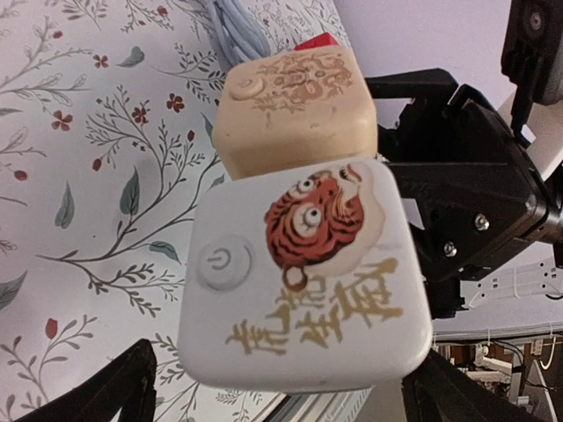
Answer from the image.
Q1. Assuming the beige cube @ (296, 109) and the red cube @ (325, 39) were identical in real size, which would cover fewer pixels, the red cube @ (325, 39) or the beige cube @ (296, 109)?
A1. The red cube

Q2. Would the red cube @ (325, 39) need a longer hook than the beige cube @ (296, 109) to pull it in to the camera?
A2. Yes

